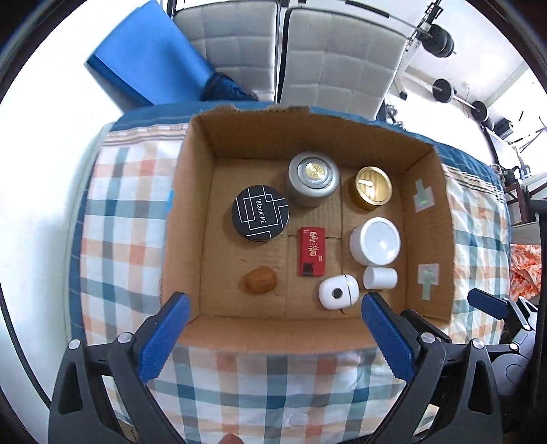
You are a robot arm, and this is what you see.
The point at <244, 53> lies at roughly 21.2 inches from the camera.
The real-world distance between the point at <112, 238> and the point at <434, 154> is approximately 20.5 inches.
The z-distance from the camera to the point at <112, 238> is 10.8 inches.
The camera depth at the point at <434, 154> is 8.8 inches.
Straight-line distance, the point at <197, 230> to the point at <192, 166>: 3.2 inches.
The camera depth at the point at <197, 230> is 10.1 inches.
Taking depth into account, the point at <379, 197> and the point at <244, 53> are 27.2 inches apart.
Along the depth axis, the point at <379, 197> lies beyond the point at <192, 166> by 2.1 inches.
